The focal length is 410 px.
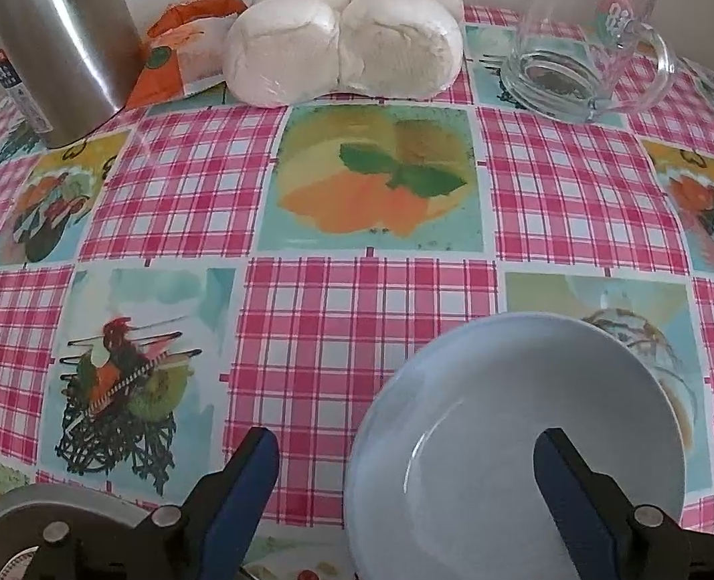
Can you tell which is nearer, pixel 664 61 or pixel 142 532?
pixel 142 532

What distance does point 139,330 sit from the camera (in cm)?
19.3

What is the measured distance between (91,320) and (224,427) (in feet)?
0.351

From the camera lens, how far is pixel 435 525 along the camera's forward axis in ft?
0.394

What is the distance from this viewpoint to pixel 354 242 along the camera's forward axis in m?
0.203

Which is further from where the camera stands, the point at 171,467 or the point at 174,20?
the point at 174,20

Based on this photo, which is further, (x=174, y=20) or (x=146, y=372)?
(x=174, y=20)

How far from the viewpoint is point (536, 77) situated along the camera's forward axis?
23.9 cm

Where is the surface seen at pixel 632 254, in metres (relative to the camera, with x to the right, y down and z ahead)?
(0.151, -0.023, 0.189)

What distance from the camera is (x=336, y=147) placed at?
0.231 metres

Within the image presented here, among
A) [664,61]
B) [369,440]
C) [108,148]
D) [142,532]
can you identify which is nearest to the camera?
[142,532]

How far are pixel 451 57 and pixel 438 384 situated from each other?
0.192m

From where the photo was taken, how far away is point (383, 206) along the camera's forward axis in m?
0.211

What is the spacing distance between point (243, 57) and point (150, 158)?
0.303 feet

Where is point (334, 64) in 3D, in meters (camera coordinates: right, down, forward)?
(-0.017, -0.138, 0.224)

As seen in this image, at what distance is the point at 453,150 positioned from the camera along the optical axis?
0.741ft

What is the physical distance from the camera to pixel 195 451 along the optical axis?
0.541 feet

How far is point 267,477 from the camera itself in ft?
0.328

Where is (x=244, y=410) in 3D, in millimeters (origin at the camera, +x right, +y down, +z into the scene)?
(-51, 52, 172)

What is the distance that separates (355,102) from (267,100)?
0.191 ft

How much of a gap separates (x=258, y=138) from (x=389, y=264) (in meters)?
0.121

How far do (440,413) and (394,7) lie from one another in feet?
0.707

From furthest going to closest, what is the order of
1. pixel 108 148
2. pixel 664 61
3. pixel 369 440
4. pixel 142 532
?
1. pixel 108 148
2. pixel 664 61
3. pixel 369 440
4. pixel 142 532
